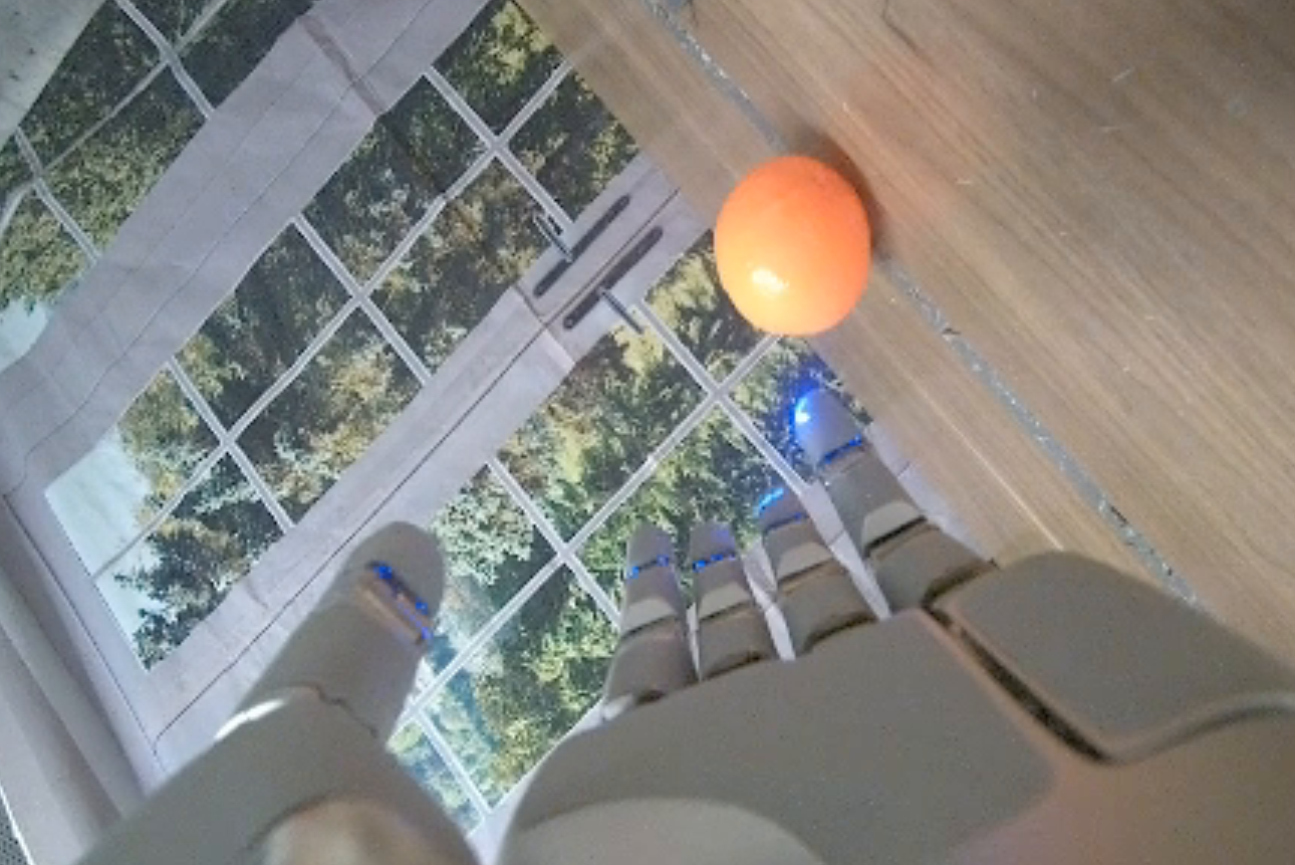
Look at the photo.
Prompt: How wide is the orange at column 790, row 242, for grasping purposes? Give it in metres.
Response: 0.071 metres

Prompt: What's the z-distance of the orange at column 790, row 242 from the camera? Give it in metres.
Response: 0.297 metres

